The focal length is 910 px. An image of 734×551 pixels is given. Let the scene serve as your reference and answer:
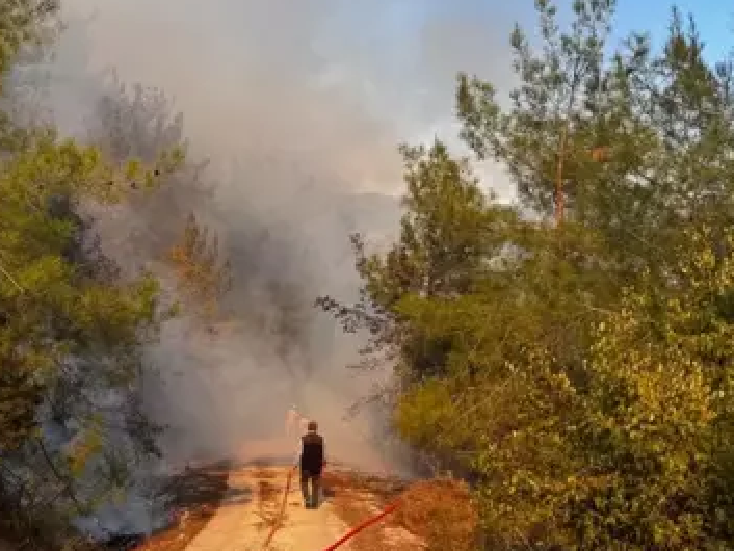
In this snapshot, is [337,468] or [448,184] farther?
[337,468]

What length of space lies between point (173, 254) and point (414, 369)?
83.1 feet

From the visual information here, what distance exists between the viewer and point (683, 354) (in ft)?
25.2

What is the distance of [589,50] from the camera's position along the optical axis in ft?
54.6

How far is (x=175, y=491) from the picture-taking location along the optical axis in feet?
73.4

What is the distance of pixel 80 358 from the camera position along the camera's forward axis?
617 inches

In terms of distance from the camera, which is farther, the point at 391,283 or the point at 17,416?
the point at 391,283

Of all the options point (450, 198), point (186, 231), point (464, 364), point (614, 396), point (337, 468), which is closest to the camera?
point (614, 396)

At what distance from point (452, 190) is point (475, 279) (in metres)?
2.68

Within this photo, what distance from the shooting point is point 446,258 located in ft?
71.4

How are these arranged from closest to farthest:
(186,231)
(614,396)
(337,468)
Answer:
(614,396)
(337,468)
(186,231)

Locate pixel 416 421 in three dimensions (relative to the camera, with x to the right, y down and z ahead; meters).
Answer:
(0.95, 2.84, 18.33)

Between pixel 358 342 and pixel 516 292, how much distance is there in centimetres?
3297

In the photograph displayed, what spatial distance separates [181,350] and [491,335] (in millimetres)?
28159

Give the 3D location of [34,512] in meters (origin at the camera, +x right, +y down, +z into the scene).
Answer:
(-5.53, 3.93, 15.01)

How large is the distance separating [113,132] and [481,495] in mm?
42193

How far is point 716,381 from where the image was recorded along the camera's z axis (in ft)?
25.9

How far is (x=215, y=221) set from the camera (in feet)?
167

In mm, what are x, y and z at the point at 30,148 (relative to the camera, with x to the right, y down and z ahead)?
(-4828, -1812, 12548)

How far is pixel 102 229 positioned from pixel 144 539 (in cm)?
2722

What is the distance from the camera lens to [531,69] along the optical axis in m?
16.9

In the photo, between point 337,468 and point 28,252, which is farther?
point 337,468

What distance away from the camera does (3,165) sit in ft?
40.3
